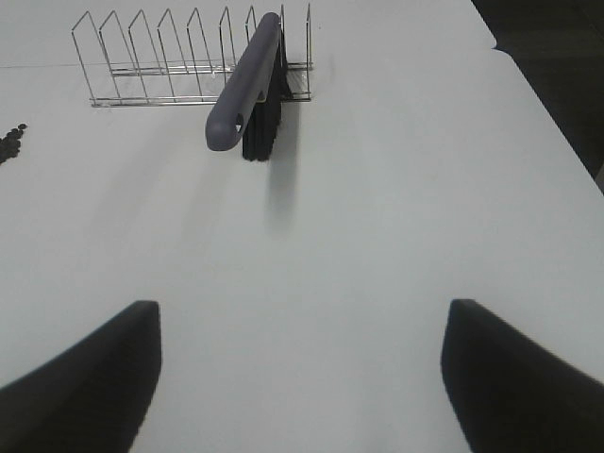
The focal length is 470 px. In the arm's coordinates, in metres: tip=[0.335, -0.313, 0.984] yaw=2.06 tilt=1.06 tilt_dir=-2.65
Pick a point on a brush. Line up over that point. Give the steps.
Brush: pixel (249, 81)
Where the gripper would land: below the image
Error right in the image ≈ -0.045 m
Error up in the image ≈ 0.337 m
Image right, in the arm's axes = (cos(yaw), sin(yaw)) = (cos(2.06), sin(2.06)) = (-0.470, 0.883)
Image up, in the arm's axes = (-sin(yaw), cos(yaw)) = (-0.883, -0.470)
Move = error right · image right + error up · image up = -0.045 · (-0.470, 0.883) + 0.337 · (-0.883, -0.470) = (-0.276, -0.198) m
Goal = tip + move = (0.335, -0.313) + (-0.276, -0.198) = (0.059, -0.511) m
Distance to move = √((-0.276)² + (-0.198)²) = 0.340 m
Lined up before moving (within 0.02 m)? 0.340 ≥ 0.02, so no
